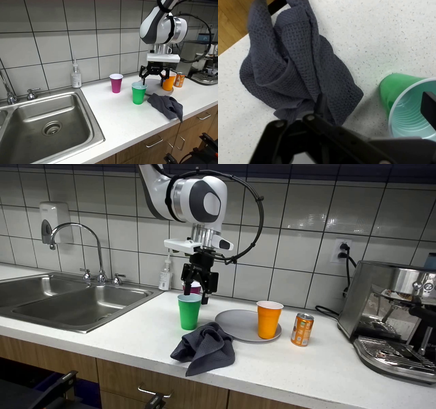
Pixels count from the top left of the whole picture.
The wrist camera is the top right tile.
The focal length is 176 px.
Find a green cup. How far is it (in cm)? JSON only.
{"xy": [402, 85], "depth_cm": 19.6}
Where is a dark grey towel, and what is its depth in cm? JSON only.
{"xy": [298, 55], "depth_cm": 20.4}
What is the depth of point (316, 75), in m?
0.228
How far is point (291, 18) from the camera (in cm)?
19.9
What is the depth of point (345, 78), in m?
0.260
